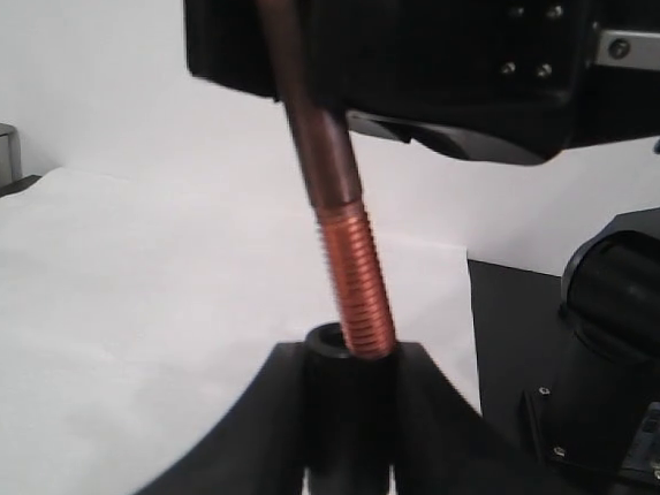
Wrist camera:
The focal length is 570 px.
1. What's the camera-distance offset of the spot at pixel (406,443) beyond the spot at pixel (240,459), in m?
0.021 metres.
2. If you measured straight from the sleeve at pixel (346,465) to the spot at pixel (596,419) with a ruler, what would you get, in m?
Somewhere around 0.362 metres.
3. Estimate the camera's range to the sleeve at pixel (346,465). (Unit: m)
Roughly 0.108 metres from the viewpoint.
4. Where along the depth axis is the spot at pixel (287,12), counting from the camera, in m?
Looks like 0.091 metres.
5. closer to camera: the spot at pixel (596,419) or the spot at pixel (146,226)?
The spot at pixel (596,419) is nearer.
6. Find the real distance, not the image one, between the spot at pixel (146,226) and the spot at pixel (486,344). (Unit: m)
The distance is about 0.424 metres.
